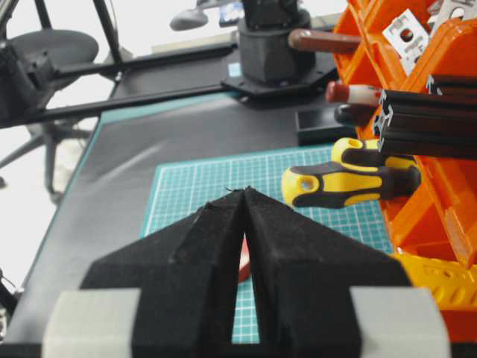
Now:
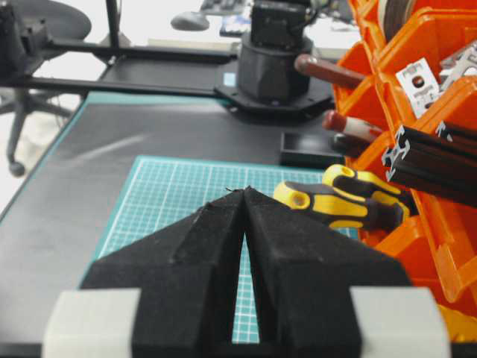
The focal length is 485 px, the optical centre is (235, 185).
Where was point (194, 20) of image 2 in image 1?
[191, 17]
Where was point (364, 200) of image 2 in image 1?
[376, 169]
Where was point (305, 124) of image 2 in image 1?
[318, 99]
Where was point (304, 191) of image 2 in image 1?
[311, 173]
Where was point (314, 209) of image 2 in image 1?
[324, 190]
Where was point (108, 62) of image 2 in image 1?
[115, 79]
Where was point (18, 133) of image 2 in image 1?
[52, 164]
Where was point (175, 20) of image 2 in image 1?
[173, 22]
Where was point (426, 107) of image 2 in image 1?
[415, 61]
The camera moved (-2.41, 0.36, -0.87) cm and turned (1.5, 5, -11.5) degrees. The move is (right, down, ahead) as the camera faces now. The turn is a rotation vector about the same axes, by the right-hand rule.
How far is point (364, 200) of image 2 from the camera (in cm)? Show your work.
In image 1: (376, 169)
Lens distortion: small
Without the rotation = (376, 169) rotated by (-1.5, -5, 11.5) degrees = (331, 205)
Shift in x = 331 - 364 = -33 px
Pixels from centre = 331 - 235 = 96 px
Depth = (focal length * move right - pixels from centre * move ahead) / shift = (485 * (-2.41) - 96 * (-0.87)) / (-33) = (-1168.85 - (-83.52)) / (-33) = -1085.33 / (-33) = 32.9 cm
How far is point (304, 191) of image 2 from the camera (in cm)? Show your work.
In image 1: (311, 173)
Lens distortion: small
Without the rotation = (311, 173) rotated by (-1.5, -5, 11.5) degrees = (268, 197)
Shift in x = 268 - 304 = -36 px
Pixels from centre = 268 - 235 = 33 px
Depth = (focal length * move right - pixels from centre * move ahead) / shift = (485 * (-2.41) - 33 * (-0.87)) / (-36) = (-1168.85 - (-28.71)) / (-36) = -1140.14 / (-36) = 31.7 cm
